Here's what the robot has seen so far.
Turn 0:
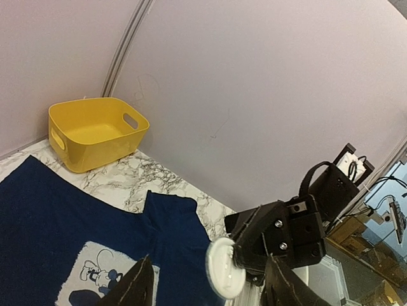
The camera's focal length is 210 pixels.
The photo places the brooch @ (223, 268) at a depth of 12.2 cm.
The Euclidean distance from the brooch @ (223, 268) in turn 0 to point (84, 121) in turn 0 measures 70.7 cm.
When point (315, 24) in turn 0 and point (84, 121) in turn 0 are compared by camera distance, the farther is point (84, 121) in turn 0.
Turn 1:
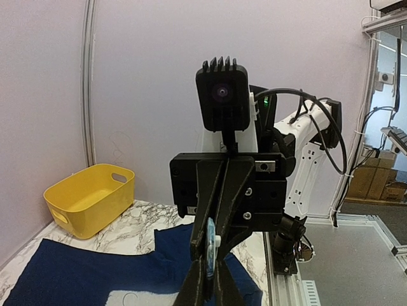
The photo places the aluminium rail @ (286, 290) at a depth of 44.7 cm.
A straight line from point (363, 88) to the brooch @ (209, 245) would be 77.2 cm long.
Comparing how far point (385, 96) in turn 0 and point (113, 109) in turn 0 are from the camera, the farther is point (113, 109) in turn 0.
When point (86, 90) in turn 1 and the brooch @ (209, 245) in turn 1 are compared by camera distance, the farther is point (86, 90) in turn 1.
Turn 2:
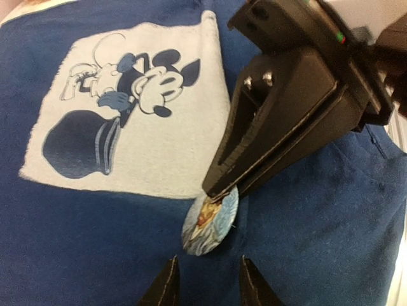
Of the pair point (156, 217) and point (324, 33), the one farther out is point (156, 217).
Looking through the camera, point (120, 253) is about 11.9 cm away.
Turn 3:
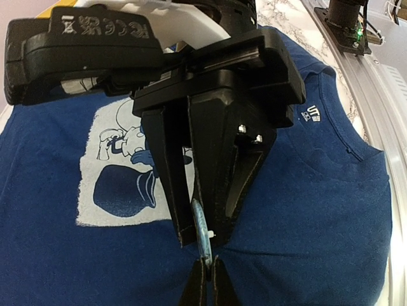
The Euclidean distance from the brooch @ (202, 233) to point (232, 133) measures 4.9 cm.
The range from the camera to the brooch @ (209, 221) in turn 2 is 10.4 cm.
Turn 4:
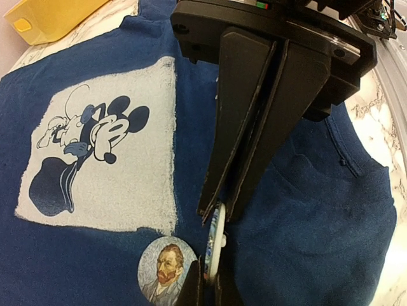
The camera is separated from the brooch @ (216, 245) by 7.8 cm.
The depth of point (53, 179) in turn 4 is 16.9 cm.
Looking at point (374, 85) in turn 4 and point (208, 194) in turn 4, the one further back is point (374, 85) in turn 4.
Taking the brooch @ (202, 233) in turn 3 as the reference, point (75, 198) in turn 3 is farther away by 9.8 cm.
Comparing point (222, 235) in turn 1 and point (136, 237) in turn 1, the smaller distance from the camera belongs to point (222, 235) in turn 1.
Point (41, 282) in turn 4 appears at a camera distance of 12.4 cm.
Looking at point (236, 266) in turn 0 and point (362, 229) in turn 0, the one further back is point (362, 229) in turn 0.
